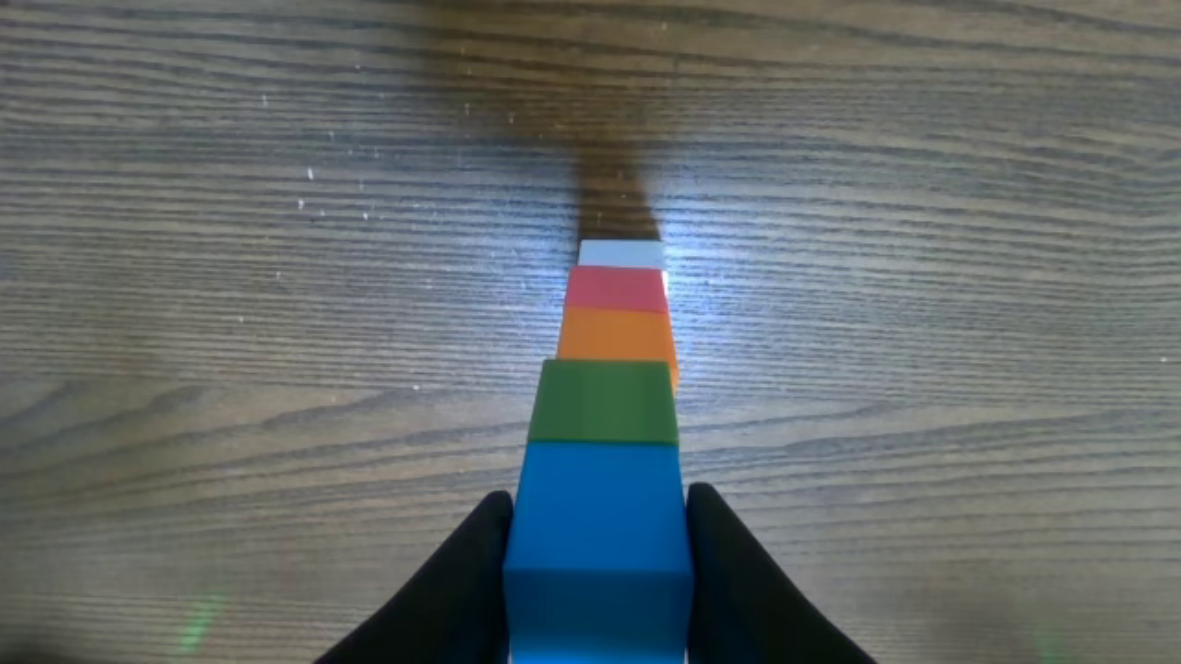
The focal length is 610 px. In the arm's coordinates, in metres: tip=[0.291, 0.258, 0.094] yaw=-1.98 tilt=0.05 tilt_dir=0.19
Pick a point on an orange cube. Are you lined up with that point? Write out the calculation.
Orange cube: pixel (604, 332)
Spot straight below the gripper: (589, 523)
Offset right in the picture ≈ 0.001 m
Offset up in the picture ≈ 0.012 m
Picture right, in the arm's axes = (cos(yaw), sin(yaw)) = (cos(-1.98), sin(-1.98)) = (-0.398, -0.917)
Picture up, in the arm's axes = (-sin(yaw), cos(yaw)) = (0.917, -0.398)
Move = offset right × picture right + offset up × picture up = 0.001 × (-0.398, -0.917) + 0.012 × (0.917, -0.398) = (0.011, -0.006) m
Goal = tip + move = (0.291, 0.258) + (0.011, -0.006) = (0.302, 0.252) m
Distance to move = √(0.011² + (-0.006)²) = 0.013 m
Lined up (within 0.02 m)? 0.013 < 0.02, so yes
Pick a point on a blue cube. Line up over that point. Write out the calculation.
Blue cube: pixel (596, 559)
Spot straight below the gripper: (589, 523)
Offset right in the picture ≈ 0.002 m
Offset up in the picture ≈ 0.012 m, after correcting for the viewing angle (in raw pixels, the point is below the landing spot)
Picture right, in the arm's axes = (cos(yaw), sin(yaw)) = (cos(-1.98), sin(-1.98)) = (-0.398, -0.917)
Picture up, in the arm's axes = (-sin(yaw), cos(yaw)) = (0.917, -0.398)
Move = offset right × picture right + offset up × picture up = 0.002 × (-0.398, -0.917) + 0.012 × (0.917, -0.398) = (0.010, -0.007) m
Goal = tip + move = (0.291, 0.258) + (0.010, -0.007) = (0.301, 0.251) m
Distance to move = √(0.010² + (-0.007)²) = 0.012 m
Lined up before moving (within 0.02 m)? 0.012 < 0.02, so yes
